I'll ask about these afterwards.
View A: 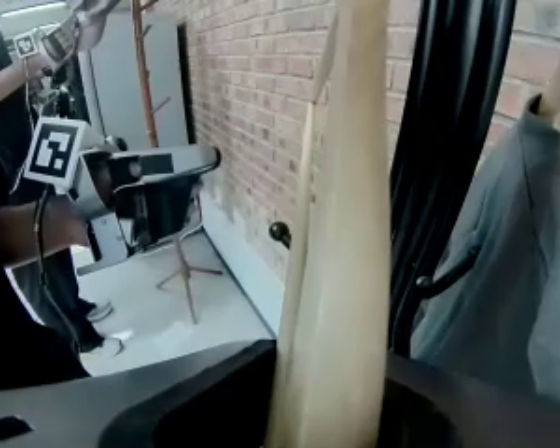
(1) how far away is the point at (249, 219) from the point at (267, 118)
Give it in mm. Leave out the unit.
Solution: 552
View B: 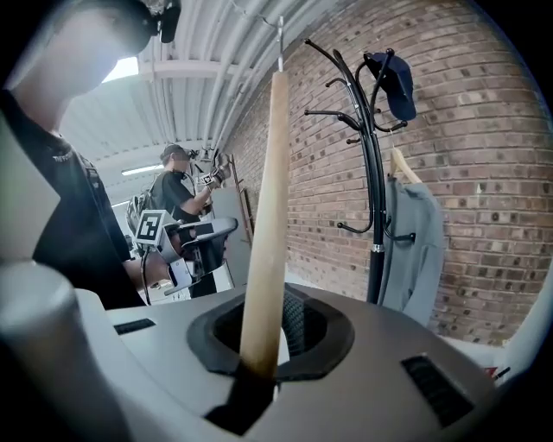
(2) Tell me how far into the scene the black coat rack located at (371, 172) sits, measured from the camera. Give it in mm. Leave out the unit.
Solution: 342
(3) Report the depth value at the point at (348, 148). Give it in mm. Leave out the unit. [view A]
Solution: 75
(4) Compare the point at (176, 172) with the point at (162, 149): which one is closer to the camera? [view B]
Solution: point at (176, 172)
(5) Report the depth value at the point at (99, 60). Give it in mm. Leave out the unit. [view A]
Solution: 1200
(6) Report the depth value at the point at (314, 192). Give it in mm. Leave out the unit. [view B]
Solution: 909
